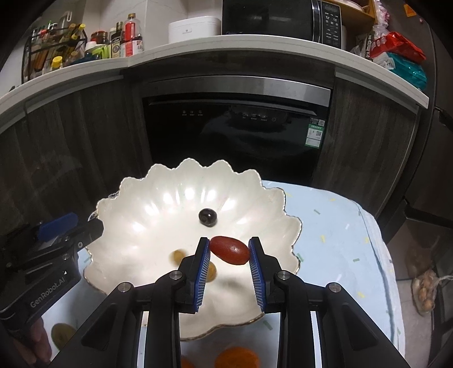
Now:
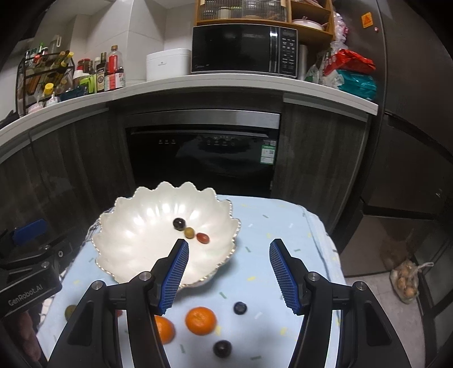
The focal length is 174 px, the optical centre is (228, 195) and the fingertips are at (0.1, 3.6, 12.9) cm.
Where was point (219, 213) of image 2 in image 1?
[266, 205]
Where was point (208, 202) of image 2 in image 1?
[248, 188]
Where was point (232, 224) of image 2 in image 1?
[289, 224]
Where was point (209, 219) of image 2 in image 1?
[249, 213]
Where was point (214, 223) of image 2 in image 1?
[257, 219]
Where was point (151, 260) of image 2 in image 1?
[164, 266]
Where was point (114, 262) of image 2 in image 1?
[112, 270]
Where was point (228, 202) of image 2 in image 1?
[280, 191]
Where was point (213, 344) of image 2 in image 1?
out of view
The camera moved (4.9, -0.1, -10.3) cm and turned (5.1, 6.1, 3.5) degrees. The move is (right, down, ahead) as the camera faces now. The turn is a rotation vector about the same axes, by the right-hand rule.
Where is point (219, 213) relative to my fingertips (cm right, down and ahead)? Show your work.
In image 1: (266, 205)
Lens distortion: small
Corrected for the turn = (266, 205) rotated by (-5.1, -6.1, -3.5) degrees = (248, 219)
Disparity in x = 248 - 219 = 29 px
Pixels from centre = 248 - 228 = 20 px
Depth = (focal length · move right - pixels from centre · move ahead) / disparity = (174 · 4.9 - 20 · (-10.3)) / 29 = (852.6 - (-206)) / 29 = 1058.6 / 29 = 36.5 cm
Right of the camera = (x - centre x) · depth / focal length = (219 - 228) · 36.5 / 174 = -1.9 cm
Down from the camera = (y - centre y) · depth / focal length = (213 - 195) · 36.5 / 174 = 3.8 cm
Offset = (right, down, depth) - fingertips = (-1.9, 3.8, 36.5) - (0.1, 3.6, 12.9) = (-2.0, 0.2, 23.6) cm
Would the fingertips close on that exact spot? no
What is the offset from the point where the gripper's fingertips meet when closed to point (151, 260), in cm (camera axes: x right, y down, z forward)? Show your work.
In image 1: (164, 266)
Lens distortion: large, but it has little effect on this depth
Corrected for the turn = (164, 266) rotated by (-5.1, -6.1, -3.5) degrees = (144, 293)
Disparity in y = 293 - 260 = 33 px
Pixels from centre = 293 - 195 = 98 px
Depth = (focal length · move down - pixels from centre · move ahead) / disparity = (174 · (-0.1) - 98 · (-10.3)) / 33 = (-17.4 - (-1009.4)) / 33 = 992 / 33 = 30.1 cm
Right of the camera ≈ -15.1 cm
Down from the camera ≈ 12.7 cm
Offset = (right, down, depth) - fingertips = (-15.1, 12.7, 30.1) - (0.1, 3.6, 12.9) = (-15.2, 9.1, 17.2) cm
Would the fingertips close on that exact spot? no
